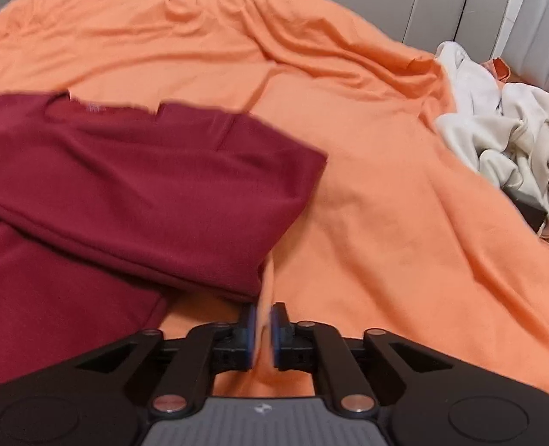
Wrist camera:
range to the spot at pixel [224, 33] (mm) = 611
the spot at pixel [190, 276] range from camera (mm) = 166
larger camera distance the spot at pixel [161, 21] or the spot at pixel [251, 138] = spot at pixel [161, 21]
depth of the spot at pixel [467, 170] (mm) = 288
